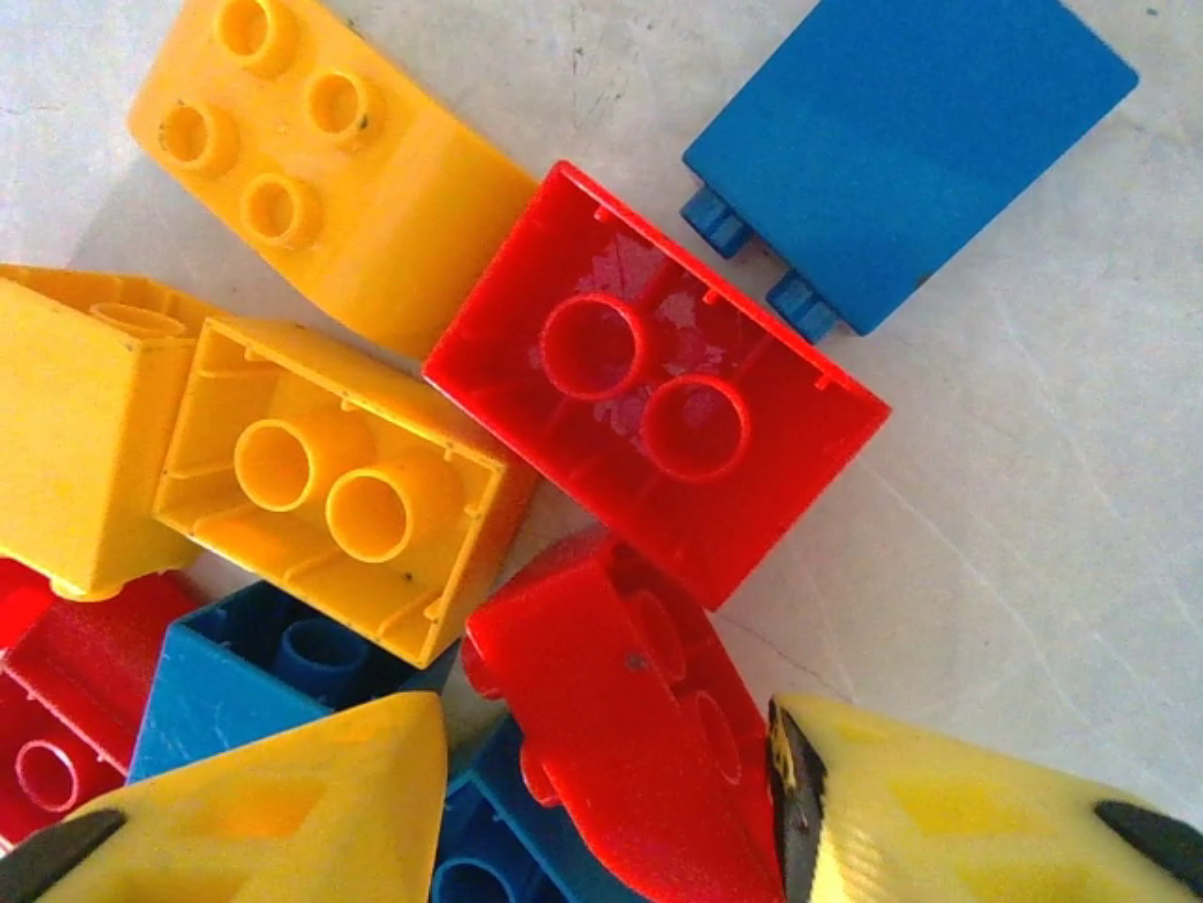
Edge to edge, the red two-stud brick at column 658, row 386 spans 0.031 m.
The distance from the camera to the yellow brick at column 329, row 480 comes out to 0.104 m.
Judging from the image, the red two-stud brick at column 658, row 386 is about 0.047 m long.
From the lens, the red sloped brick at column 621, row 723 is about 0.086 m away.
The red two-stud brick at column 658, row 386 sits 0.089 m from the camera.
